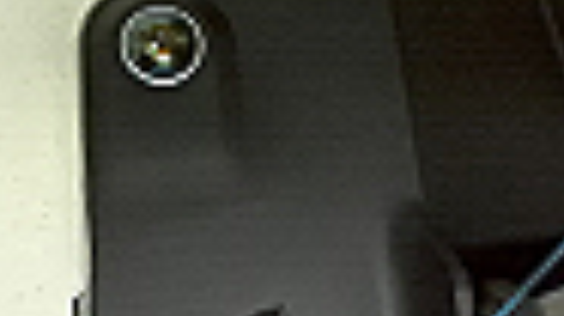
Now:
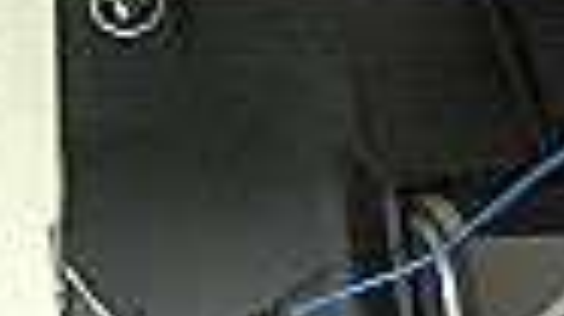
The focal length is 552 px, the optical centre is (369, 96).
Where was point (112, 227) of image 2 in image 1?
[144, 307]
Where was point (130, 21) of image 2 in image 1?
[166, 67]
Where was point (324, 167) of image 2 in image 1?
[382, 235]
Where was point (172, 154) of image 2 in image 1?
[213, 220]
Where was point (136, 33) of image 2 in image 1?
[173, 82]
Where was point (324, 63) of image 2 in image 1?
[382, 113]
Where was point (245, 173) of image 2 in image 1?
[294, 242]
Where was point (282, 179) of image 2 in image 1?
[335, 250]
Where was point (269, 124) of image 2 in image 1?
[321, 185]
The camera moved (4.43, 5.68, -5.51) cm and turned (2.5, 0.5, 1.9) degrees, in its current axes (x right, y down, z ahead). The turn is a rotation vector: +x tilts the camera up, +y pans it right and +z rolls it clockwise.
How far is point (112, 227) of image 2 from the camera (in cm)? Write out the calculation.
Same point in image 1: (144, 307)
Lens distortion: small
With the camera's turn undone = (144, 307) rotated by (-2.5, -0.5, -1.9) degrees = (142, 344)
Parallax in y = 344 − 227 = 117 px
Pixels from centre = 344 − 96 = 248 px
Depth = (focal length × move down − pixels from centre × move ahead) / parallax = (552 × 5.68 − 248 × (-5.51)) / 117 = (3135.36 − (-1366.48)) / 117 = 4501.84 / 117 = 38.5 cm
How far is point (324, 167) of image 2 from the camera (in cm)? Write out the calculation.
Same point in image 1: (382, 235)
Lens distortion: small
With the camera's turn undone = (382, 235) rotated by (-2.5, -0.5, -1.9) degrees = (382, 260)
Parallax in y = 260 − 167 = 93 px
Pixels from centre = 260 − 96 = 164 px
Depth = (focal length × move down − pixels from centre × move ahead) / parallax = (552 × 5.68 − 164 × (-5.51)) / 93 = (3135.36 − (-903.64)) / 93 = 4039 / 93 = 43.4 cm
